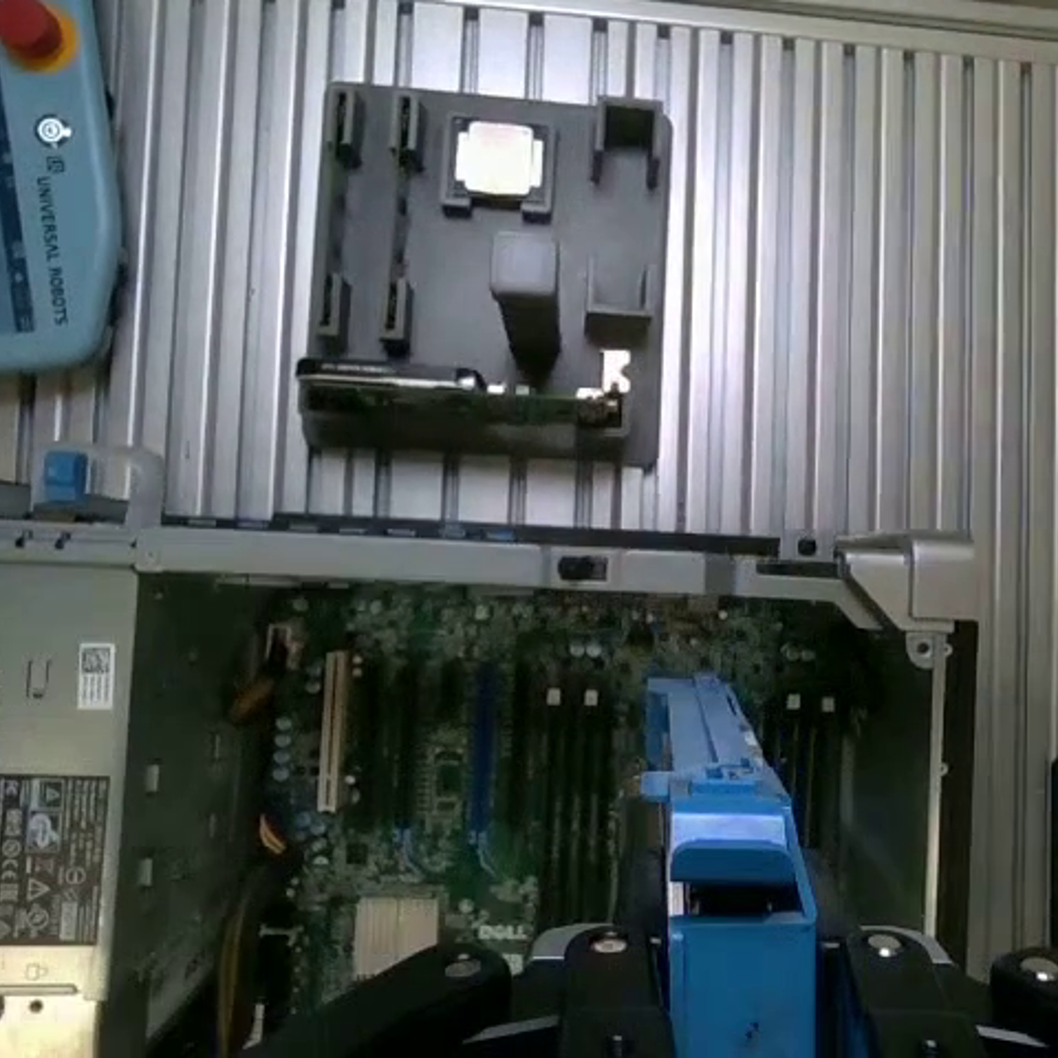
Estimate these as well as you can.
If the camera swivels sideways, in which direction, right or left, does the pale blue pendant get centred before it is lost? Left
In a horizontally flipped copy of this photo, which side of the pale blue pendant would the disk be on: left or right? Left
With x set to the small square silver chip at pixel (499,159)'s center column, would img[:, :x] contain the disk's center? No
